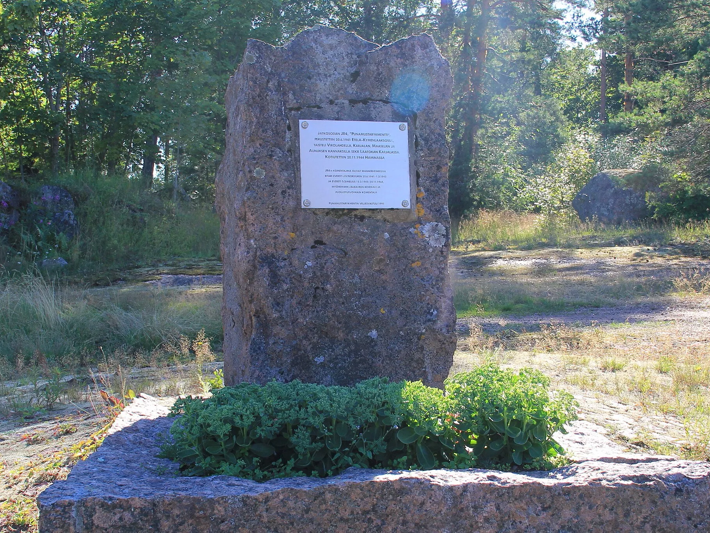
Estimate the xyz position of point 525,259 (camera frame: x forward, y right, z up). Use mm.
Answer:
(14487, 3753, 159)

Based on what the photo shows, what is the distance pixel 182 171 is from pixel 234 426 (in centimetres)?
2113

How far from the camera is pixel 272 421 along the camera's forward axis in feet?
9.28

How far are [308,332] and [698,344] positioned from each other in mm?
4606

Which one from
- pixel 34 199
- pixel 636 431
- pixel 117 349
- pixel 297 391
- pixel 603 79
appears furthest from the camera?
pixel 603 79

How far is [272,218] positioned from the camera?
13.0ft

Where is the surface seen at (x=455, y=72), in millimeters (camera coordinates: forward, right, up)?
(22104, 3380, 6519)

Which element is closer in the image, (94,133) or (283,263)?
(283,263)

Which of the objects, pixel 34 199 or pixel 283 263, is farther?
pixel 34 199

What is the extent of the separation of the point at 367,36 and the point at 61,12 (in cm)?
1014

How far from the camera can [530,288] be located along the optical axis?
10652 millimetres

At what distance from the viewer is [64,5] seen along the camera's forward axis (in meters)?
14.9

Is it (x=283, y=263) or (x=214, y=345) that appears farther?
(x=214, y=345)

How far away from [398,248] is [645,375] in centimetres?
251

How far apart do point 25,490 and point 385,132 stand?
2.84 m

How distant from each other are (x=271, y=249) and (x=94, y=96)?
1716cm

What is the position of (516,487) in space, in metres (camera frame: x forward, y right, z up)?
(2.47, 0.61, -0.83)

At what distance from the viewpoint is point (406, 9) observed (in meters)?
23.9

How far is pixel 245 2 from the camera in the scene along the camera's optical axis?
19286 mm

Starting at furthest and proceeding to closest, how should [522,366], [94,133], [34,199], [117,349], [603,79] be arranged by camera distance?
[603,79]
[94,133]
[34,199]
[117,349]
[522,366]

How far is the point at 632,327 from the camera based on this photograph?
7667 mm

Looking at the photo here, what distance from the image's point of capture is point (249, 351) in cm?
393

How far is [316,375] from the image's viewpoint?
13.2ft
